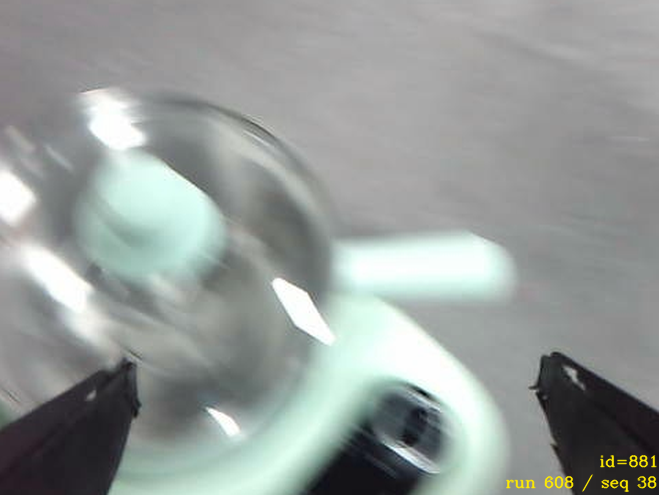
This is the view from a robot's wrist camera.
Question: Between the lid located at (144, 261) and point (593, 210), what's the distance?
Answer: 37.4 cm

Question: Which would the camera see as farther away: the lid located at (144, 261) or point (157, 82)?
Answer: point (157, 82)

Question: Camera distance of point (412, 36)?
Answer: 55.4 cm

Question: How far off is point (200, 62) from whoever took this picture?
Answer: 50.6 cm

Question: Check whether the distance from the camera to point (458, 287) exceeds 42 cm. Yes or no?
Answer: no

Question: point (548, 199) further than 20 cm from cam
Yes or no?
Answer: yes

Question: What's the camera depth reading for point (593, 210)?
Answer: 48.7 cm

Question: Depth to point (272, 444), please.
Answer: 31.8 cm

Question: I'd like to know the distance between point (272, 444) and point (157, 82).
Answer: 30.5 cm

